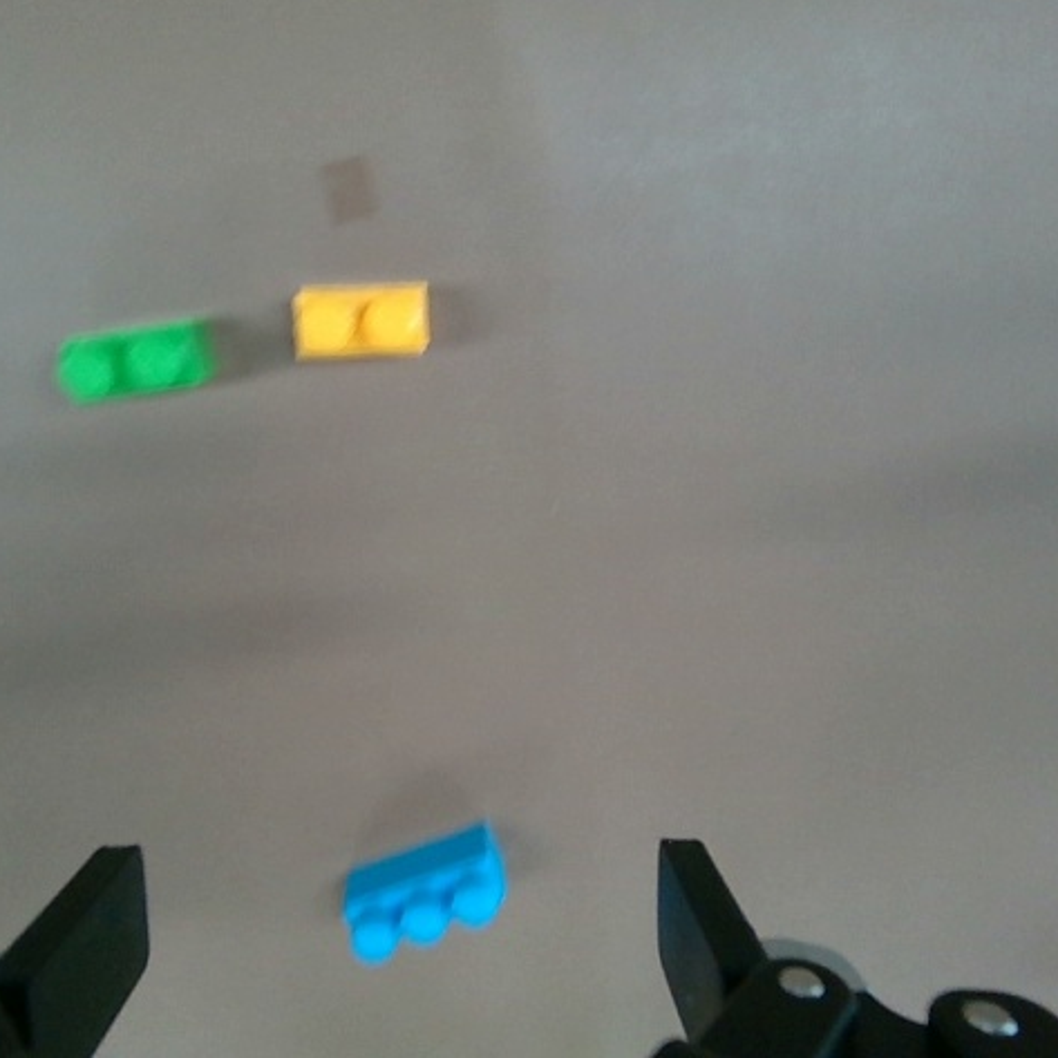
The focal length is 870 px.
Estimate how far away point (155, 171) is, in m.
0.430
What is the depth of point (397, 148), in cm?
43.4
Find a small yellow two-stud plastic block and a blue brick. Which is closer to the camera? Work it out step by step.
Small yellow two-stud plastic block: pixel (343, 320), depth ≈ 41.2 cm
Blue brick: pixel (405, 895), depth ≈ 50.8 cm
Depths: 41.2 < 50.8
Closer to the camera: small yellow two-stud plastic block
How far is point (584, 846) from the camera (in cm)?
55.0
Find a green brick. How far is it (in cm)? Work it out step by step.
Pixel: (153, 359)
Opposite edges: (57, 373), (210, 350)
Apparent size = √((210 − 57)² + (373 − 350)²) = 155 px
True size ≈ 7.3 cm
Depth = focal length × true size ÷ apparent size = 870 × 7.3 ÷ 155 = 41.0 cm
